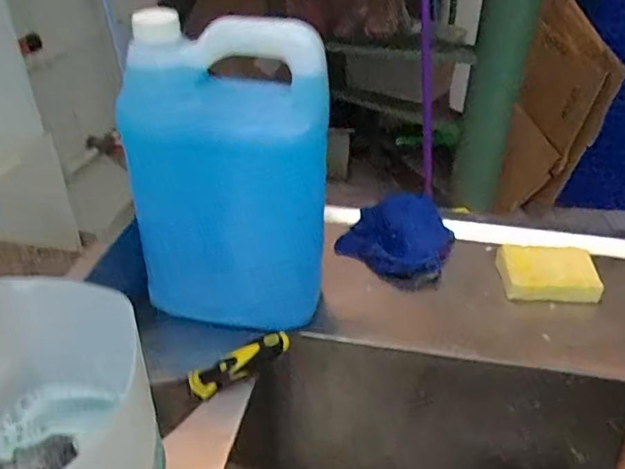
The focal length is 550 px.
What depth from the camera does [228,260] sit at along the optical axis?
23.49 inches

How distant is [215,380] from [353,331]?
162 millimetres

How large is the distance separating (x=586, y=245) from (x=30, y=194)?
3.333ft

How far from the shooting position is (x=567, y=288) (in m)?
0.64

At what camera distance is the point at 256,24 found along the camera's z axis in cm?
46.2

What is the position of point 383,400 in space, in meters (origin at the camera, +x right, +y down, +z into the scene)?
(0.084, 0.197, 0.661)

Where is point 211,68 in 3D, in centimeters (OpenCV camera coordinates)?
(-8.9, -14.7, 49.0)

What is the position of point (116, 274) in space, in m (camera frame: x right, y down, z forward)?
(-0.203, 0.041, 0.575)

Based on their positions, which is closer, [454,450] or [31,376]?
[31,376]

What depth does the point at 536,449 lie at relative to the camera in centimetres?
66.9

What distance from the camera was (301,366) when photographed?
2.102 ft

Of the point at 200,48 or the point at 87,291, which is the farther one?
the point at 200,48

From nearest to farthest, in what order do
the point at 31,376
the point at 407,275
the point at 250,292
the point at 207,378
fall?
1. the point at 31,376
2. the point at 207,378
3. the point at 250,292
4. the point at 407,275

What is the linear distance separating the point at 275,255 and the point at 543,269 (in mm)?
324

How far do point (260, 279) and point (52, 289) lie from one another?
0.884 feet

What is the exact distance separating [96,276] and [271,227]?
18.7 centimetres

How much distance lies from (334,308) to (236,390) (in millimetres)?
158

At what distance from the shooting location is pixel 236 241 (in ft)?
1.92

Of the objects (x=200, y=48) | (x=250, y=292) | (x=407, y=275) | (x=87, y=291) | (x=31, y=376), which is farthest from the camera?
(x=407, y=275)

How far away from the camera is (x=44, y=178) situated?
1102mm

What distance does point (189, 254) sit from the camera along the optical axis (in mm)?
584

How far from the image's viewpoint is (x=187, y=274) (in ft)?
1.95
